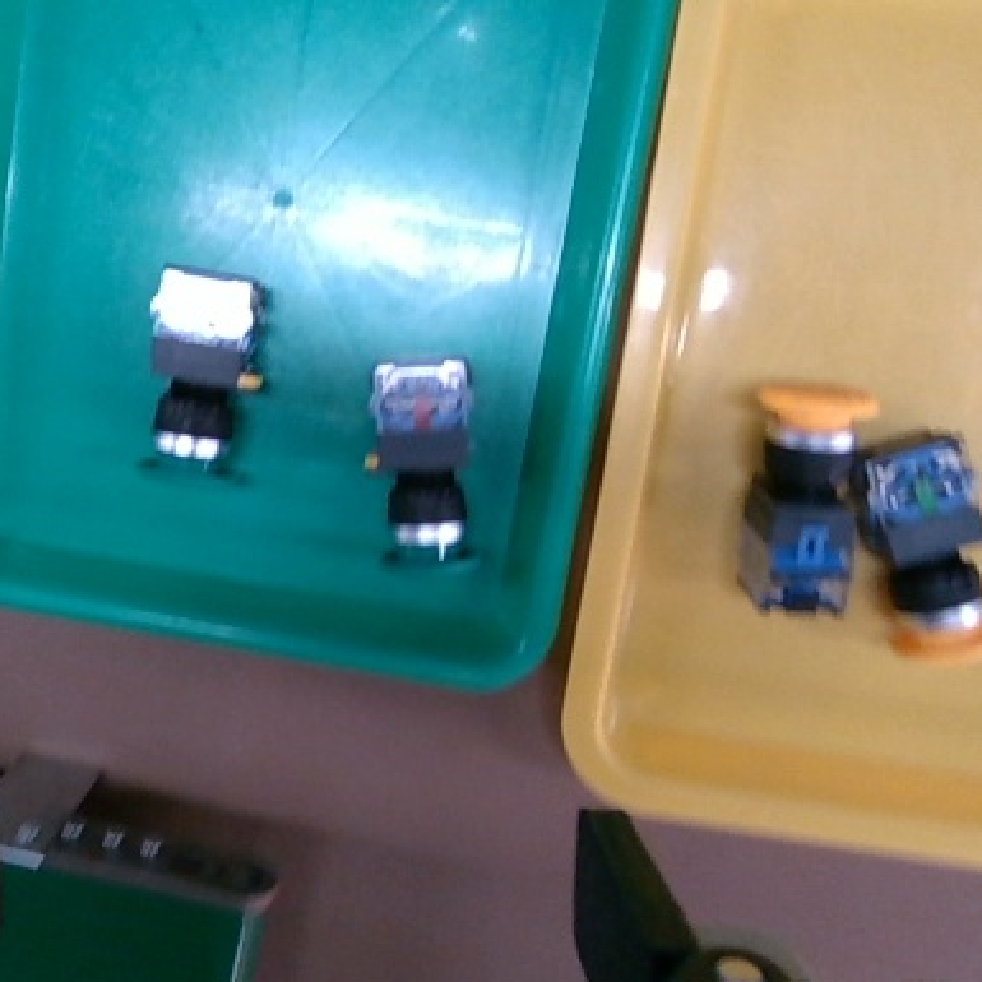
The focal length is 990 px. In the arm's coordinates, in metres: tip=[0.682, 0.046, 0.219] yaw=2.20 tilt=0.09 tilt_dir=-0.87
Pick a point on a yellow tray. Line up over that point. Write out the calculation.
Yellow tray: pixel (911, 182)
Where the gripper would land: (378, 555)
Gap right in the image: about 0.193 m
Gap up in the image: about 0.136 m
Image right, in the arm's axes = (cos(yaw), sin(yaw)) = (cos(2.20), sin(2.20)) = (-0.589, 0.808)
Image up, in the arm's axes = (-sin(yaw), cos(yaw)) = (-0.808, -0.589)
Move = gap right * image right + gap up * image up = 0.193 * (-0.589, 0.808) + 0.136 * (-0.808, -0.589) = (-0.224, 0.076) m
Goal = tip + move = (0.682, 0.046) + (-0.224, 0.076) = (0.458, 0.122) m
Distance to move = sqrt((-0.224)^2 + 0.076^2) = 0.237 m
Lined up to begin with (within 0.02 m)? 0.237 >= 0.02, so no
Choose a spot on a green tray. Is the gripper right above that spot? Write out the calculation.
Green tray: pixel (350, 85)
Where the gripper would land: (378, 555)
Gap right in the image: about -0.007 m
Gap up in the image: about 0.176 m
Image right, in the arm's axes = (cos(yaw), sin(yaw)) = (cos(2.20), sin(2.20)) = (-0.589, 0.808)
Image up, in the arm's axes = (-sin(yaw), cos(yaw)) = (-0.808, -0.589)
Move = gap right * image right + gap up * image up = -0.007 * (-0.589, 0.808) + 0.176 * (-0.808, -0.589) = (-0.138, -0.109) m
Goal = tip + move = (0.682, 0.046) + (-0.138, -0.109) = (0.544, -0.063) m
Distance to move = sqrt((-0.138)^2 + (-0.109)^2) = 0.176 m
Lined up (within 0.02 m)? 0.176 >= 0.02, so no
